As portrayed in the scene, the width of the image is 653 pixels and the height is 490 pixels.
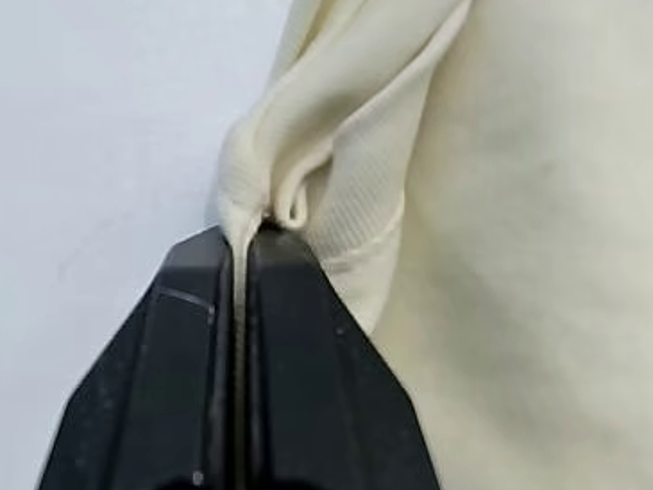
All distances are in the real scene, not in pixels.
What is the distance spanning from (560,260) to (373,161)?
0.104 ft

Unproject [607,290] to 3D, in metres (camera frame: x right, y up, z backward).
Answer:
(0.041, -0.006, -0.088)

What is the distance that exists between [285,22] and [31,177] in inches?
2.05

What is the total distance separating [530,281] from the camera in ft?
0.293

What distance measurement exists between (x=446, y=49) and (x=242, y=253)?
48mm

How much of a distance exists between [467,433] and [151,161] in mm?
66

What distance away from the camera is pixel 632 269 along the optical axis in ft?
0.293

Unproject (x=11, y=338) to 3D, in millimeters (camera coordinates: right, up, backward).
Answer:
(-51, -15, -83)

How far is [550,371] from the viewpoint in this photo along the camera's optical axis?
8.7cm

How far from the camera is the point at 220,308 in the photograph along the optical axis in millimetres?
72

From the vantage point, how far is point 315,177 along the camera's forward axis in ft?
0.292

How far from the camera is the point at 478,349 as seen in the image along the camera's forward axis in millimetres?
90

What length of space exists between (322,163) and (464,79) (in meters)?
0.028

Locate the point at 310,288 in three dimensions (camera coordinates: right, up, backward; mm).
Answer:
(-2, -6, -74)

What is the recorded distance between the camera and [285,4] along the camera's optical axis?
0.094 metres

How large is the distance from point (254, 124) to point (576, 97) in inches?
2.01

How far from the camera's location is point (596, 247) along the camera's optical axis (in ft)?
0.293

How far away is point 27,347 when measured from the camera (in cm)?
8.3
